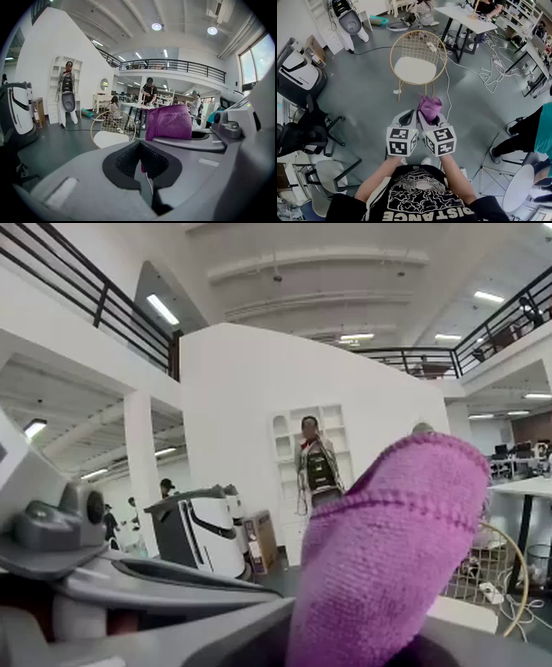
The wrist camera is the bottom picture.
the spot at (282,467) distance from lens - 2.74 m
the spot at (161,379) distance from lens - 2.93 m
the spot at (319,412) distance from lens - 2.75 m
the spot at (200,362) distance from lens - 3.34 m
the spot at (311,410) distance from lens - 2.77 m
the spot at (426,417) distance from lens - 2.70 m
